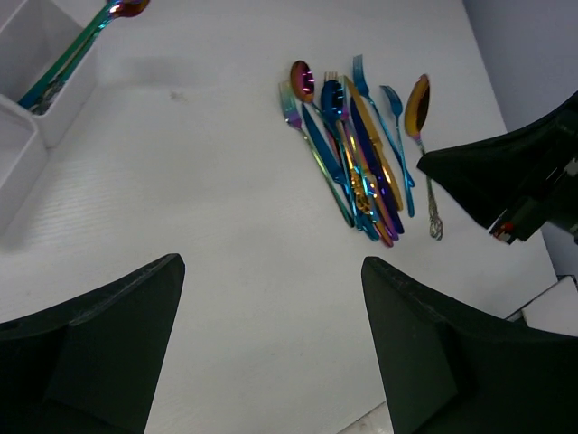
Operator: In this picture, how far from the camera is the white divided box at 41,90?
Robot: 30.7 cm
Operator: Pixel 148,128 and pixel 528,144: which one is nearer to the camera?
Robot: pixel 528,144
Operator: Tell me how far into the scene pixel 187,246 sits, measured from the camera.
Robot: 38.0 cm
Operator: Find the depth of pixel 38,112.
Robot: 30.1 cm
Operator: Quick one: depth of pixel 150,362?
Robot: 11.6 cm
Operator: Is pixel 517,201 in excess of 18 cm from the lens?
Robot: yep
